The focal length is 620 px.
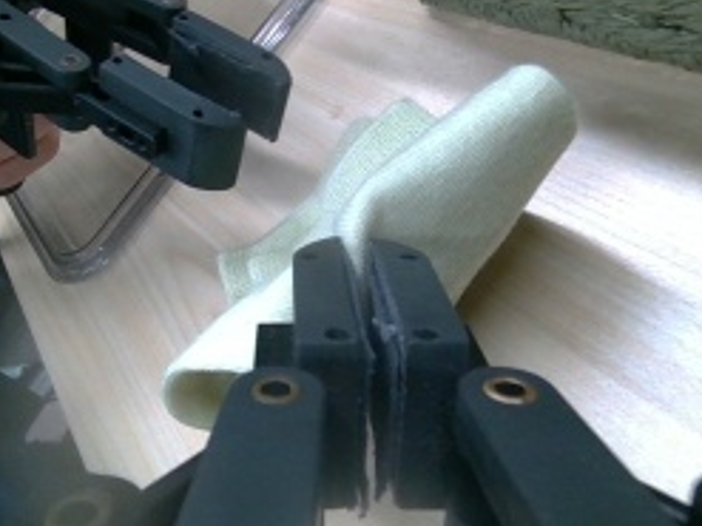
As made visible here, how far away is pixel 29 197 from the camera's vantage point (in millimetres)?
317

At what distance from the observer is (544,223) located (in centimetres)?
15.6

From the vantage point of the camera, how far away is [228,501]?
0.05 m

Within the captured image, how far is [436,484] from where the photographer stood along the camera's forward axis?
0.08 meters

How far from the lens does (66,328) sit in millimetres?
249

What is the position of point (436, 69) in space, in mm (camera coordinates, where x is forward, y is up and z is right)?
(200, 62, 27)

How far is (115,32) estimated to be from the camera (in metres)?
0.19

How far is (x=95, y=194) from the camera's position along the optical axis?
0.926ft

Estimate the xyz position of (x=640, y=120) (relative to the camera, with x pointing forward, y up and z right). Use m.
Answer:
(0.154, 0.035, 0.070)

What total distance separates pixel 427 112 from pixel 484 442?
14.7 cm

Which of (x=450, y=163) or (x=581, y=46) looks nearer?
(x=450, y=163)

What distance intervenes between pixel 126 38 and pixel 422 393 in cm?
16.7

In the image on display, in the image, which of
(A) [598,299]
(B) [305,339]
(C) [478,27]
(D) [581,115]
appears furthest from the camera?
(C) [478,27]

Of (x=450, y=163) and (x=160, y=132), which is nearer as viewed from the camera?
(x=450, y=163)

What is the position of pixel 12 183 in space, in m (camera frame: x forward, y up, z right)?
(0.222, 0.030, -0.128)

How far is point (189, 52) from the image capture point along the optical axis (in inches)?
6.94

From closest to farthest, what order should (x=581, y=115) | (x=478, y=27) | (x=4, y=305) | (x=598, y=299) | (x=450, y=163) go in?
(x=450, y=163) → (x=598, y=299) → (x=581, y=115) → (x=478, y=27) → (x=4, y=305)

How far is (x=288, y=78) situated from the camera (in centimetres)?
17.0

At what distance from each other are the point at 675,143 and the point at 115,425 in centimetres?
18.7

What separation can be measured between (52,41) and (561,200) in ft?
0.45

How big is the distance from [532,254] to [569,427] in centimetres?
9.5

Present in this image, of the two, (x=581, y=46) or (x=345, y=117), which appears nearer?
(x=581, y=46)
